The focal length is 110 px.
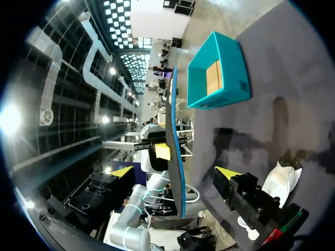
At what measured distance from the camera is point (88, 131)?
4.888 meters

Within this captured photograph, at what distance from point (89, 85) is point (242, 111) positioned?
676.3 cm

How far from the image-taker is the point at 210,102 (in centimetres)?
48.9

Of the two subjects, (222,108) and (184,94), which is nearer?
(222,108)

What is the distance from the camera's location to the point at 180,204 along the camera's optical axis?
0.442ft

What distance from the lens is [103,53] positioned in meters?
4.407

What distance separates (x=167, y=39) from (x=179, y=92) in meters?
3.508

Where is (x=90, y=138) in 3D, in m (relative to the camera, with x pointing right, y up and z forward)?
(-4.920, -0.564, 5.021)

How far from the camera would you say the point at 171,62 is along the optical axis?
19.017ft

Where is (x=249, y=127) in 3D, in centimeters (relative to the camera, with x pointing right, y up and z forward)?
(28.3, 0.3, 35.0)

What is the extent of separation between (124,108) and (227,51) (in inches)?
311.62

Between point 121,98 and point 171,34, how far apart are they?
5.352 metres

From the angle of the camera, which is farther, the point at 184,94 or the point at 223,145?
the point at 184,94

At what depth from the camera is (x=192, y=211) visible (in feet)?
4.244

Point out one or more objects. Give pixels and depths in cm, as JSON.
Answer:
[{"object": "insole", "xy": [176, 157], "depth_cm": 14.9}]

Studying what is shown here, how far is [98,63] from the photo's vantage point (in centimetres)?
439.6

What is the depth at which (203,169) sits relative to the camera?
0.694 metres
